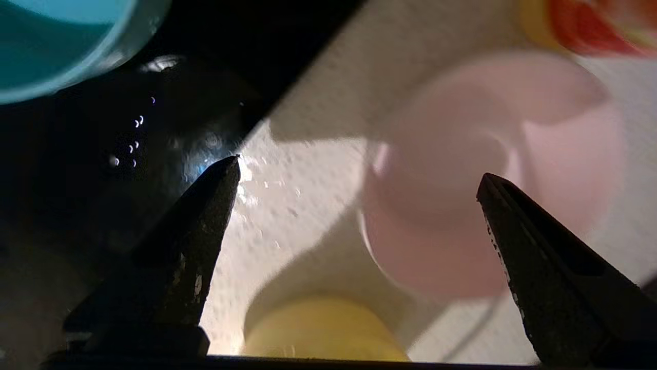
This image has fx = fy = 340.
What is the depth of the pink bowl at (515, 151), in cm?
18.7
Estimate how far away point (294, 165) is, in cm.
17.5
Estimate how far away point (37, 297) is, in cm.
18.1
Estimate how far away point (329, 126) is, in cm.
16.8
